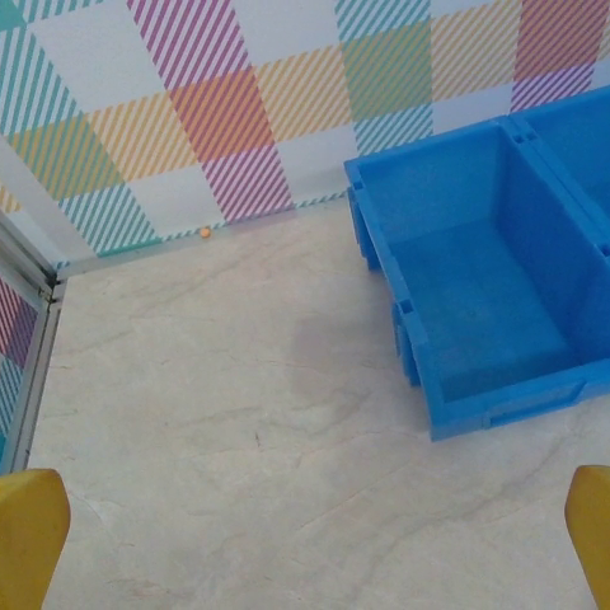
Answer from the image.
Is the blue tray at 545,242 on the gripper's right or left side?

Right

how far forward must the claw go to be level with the blue tray at 545,242
I need it in cm.

32.3 cm

